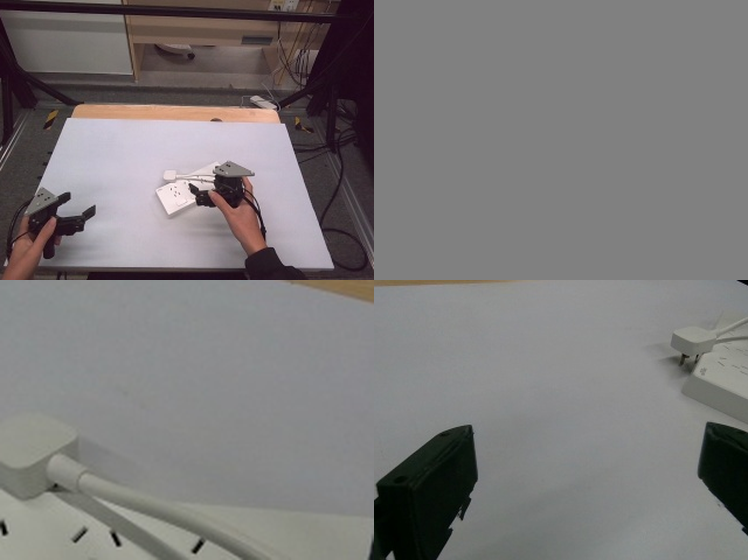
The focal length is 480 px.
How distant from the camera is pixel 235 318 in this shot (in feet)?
1.106

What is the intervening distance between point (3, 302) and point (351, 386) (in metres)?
0.244

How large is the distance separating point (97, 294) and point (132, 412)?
0.137 meters

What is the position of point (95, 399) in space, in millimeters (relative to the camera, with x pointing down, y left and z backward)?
(-12, 52, -267)

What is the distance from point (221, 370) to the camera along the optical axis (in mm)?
293

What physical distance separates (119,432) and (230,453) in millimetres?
58

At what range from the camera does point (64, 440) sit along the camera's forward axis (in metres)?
0.188

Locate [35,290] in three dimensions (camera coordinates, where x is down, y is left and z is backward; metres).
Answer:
(-0.100, 0.116, -0.359)

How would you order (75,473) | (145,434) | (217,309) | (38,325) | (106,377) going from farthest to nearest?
1. (217,309)
2. (38,325)
3. (106,377)
4. (145,434)
5. (75,473)

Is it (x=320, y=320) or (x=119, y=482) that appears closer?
(x=119, y=482)

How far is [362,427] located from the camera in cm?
26.3

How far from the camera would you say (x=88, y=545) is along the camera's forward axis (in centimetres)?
16.7

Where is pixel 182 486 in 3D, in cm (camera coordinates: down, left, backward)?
(3.1, 0.3, -22.3)

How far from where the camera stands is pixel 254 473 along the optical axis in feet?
0.764

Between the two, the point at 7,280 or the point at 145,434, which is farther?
the point at 7,280

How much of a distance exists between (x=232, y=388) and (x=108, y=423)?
7.5 centimetres

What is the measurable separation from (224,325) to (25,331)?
134 millimetres

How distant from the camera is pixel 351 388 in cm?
28.6

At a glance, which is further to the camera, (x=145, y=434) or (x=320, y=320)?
(x=320, y=320)

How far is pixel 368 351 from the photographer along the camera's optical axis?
31.5cm

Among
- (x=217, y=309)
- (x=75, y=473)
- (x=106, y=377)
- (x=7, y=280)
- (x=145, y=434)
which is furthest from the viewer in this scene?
(x=7, y=280)

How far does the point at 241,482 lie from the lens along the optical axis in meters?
0.228

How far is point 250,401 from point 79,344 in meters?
0.116
